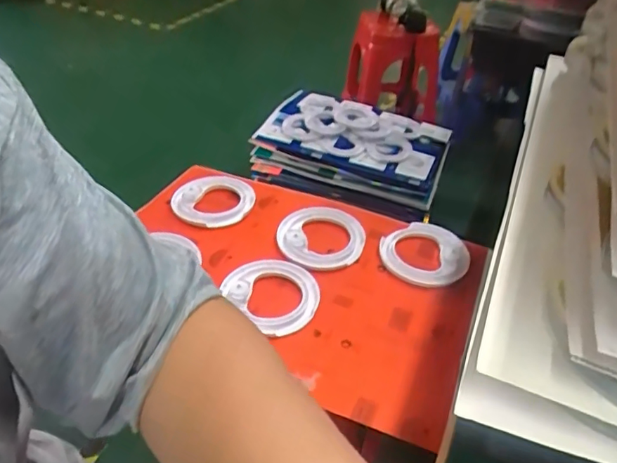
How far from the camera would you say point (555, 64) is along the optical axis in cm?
62.7

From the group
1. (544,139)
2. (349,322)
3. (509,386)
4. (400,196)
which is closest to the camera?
(509,386)

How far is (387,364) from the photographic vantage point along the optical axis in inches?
25.61

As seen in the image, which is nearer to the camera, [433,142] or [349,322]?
[349,322]

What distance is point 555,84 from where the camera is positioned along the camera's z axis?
0.586 metres

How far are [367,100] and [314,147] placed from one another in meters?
0.549

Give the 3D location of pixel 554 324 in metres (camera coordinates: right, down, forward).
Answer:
(0.140, 0.053, 0.290)

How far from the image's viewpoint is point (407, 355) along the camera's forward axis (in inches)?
25.91

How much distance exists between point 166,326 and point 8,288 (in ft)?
0.285

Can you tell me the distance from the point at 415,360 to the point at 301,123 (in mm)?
1049

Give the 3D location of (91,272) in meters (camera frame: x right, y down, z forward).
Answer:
(-0.105, 0.020, 0.252)

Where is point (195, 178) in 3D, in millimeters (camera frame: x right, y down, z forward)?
(-190, -89, 883)

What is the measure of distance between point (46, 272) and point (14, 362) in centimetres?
5.2

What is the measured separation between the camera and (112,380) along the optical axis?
28.0 cm

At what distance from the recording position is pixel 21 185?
226mm

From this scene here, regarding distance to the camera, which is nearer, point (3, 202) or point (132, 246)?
point (3, 202)

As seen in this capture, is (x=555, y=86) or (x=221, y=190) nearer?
(x=555, y=86)

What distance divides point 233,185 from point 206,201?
0.178 feet

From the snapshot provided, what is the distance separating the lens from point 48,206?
238 millimetres

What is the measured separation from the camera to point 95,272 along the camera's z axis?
0.255 metres

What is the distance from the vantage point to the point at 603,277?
27.9 centimetres

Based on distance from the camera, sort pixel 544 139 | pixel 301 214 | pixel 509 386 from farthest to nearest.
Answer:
1. pixel 301 214
2. pixel 544 139
3. pixel 509 386

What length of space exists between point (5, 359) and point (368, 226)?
0.658 m
